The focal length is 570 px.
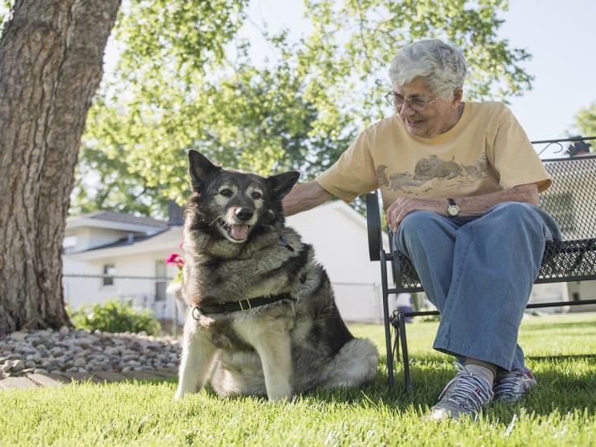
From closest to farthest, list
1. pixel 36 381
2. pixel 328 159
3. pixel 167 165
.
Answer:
1. pixel 36 381
2. pixel 167 165
3. pixel 328 159

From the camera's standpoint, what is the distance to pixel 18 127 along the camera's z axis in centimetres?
563

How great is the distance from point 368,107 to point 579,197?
8207mm

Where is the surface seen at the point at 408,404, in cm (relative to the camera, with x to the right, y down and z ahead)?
(50, 82, 257)

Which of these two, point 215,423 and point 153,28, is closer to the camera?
point 215,423

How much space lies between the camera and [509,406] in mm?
2312

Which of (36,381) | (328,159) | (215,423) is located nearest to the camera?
(215,423)

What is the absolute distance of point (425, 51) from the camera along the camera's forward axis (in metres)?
2.94

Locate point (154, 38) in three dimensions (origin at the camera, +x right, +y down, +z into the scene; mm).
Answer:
(-2821, -3621, 11033)

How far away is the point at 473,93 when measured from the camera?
41.8 feet

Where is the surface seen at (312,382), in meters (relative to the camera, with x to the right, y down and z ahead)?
(0.08, 0.92, 3.27)

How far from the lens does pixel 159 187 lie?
3810 cm

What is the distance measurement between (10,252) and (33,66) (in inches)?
75.0

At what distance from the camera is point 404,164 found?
3.24 m

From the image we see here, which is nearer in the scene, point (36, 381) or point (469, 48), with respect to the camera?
point (36, 381)

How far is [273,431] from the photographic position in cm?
203

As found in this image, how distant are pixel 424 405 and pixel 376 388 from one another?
0.71 m

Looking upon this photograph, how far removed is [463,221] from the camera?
2805 mm

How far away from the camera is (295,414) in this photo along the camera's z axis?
236 cm

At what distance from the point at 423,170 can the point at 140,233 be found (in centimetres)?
2852

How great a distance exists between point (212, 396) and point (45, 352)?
234 cm

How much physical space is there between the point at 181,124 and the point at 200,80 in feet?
3.47
